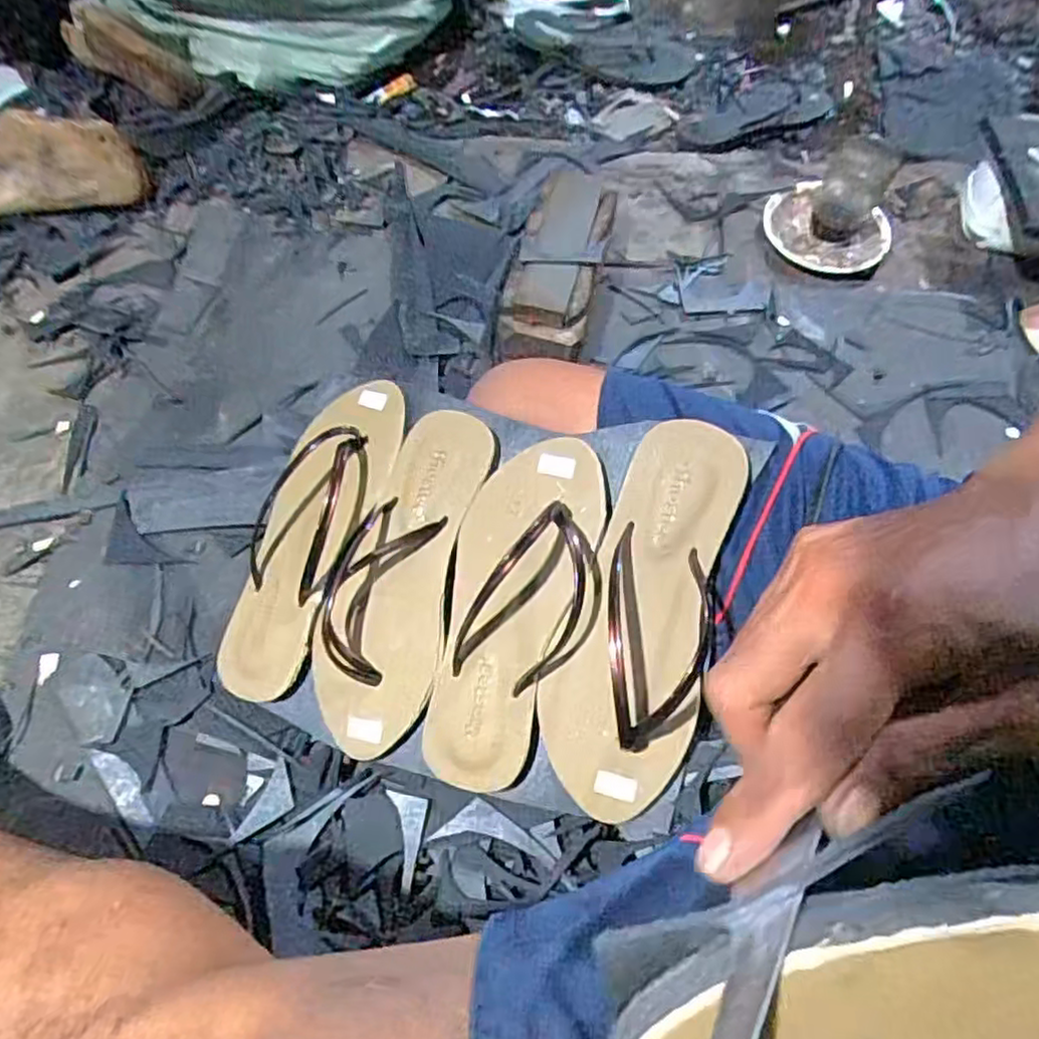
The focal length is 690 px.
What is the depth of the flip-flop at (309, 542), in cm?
51.7
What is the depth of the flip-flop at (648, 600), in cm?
43.8
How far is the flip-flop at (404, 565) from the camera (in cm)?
49.4
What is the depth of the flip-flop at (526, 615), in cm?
46.1
